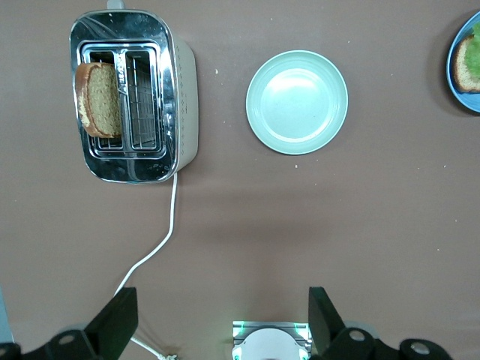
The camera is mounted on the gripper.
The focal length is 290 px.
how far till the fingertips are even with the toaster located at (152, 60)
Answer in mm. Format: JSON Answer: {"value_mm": 265}
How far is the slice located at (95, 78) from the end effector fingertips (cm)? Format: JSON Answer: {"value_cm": 36.5}
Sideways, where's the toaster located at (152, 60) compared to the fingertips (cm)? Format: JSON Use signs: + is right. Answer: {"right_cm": -11.8}
